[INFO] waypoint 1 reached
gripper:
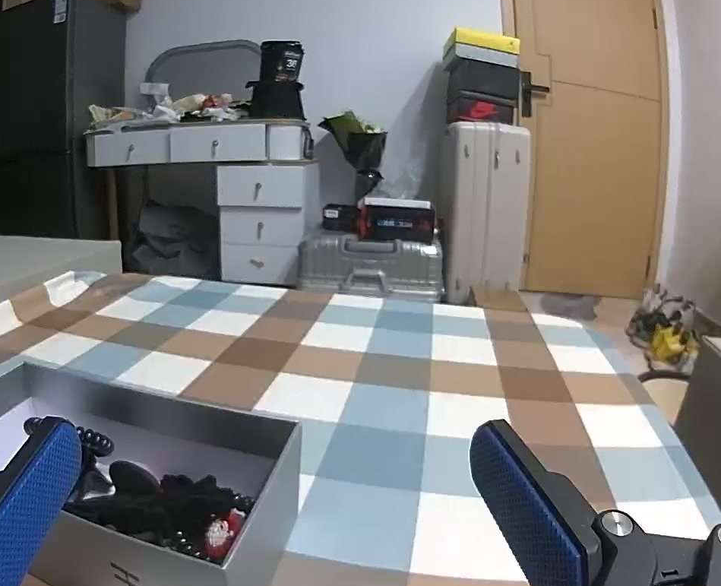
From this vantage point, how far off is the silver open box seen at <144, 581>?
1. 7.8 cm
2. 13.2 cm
2

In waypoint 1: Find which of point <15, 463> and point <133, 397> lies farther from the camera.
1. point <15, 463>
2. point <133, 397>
2

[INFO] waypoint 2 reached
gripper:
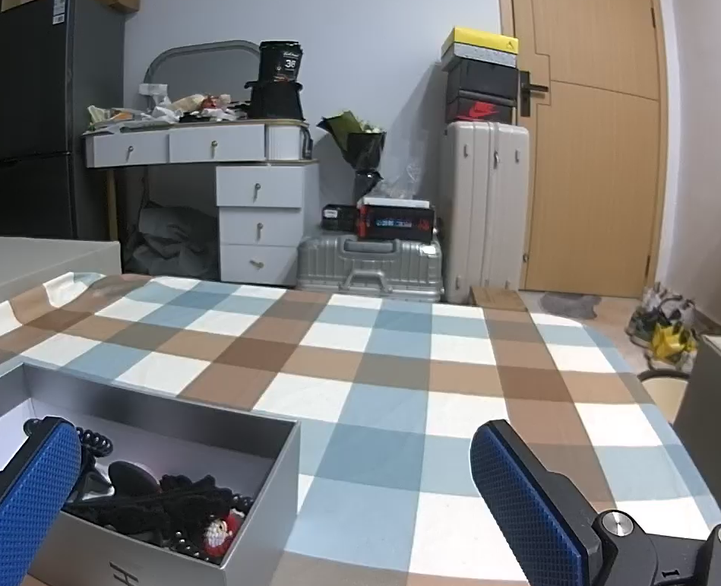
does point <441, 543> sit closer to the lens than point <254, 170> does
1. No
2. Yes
2

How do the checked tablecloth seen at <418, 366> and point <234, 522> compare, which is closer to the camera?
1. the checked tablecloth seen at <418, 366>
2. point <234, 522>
2

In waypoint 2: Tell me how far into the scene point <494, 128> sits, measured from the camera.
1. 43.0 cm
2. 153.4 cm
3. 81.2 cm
2

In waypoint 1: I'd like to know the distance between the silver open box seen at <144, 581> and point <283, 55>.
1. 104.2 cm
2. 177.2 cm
2

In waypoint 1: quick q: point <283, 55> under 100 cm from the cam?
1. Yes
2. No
2

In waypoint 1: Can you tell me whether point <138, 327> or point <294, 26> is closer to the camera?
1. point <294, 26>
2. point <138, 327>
2

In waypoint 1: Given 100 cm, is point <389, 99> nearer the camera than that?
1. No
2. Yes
1

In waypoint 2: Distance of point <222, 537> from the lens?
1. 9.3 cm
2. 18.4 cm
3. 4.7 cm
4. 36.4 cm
2

